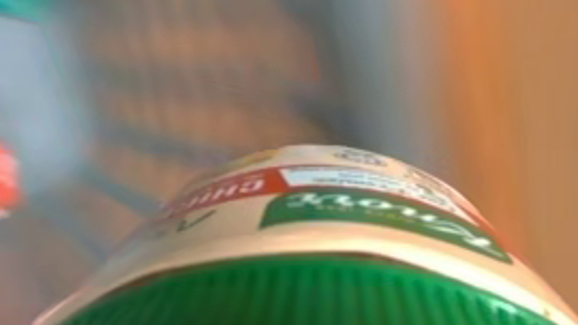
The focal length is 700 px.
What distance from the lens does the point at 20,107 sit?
37.5 centimetres

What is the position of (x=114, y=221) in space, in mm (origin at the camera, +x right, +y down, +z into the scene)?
(-89, 30, 362)

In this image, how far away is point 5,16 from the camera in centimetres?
35.9

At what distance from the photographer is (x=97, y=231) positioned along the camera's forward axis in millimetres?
362

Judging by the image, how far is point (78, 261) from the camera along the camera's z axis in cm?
34.7

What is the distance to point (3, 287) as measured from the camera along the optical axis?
33.8cm

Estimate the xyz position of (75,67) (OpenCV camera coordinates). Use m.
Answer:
(-0.117, -0.053, 0.384)

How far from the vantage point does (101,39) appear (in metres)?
0.368

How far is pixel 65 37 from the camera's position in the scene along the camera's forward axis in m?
0.377

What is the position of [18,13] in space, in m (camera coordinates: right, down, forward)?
(-0.140, -0.078, 0.362)

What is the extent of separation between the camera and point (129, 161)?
0.370 metres

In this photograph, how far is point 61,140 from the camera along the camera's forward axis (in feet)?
1.278
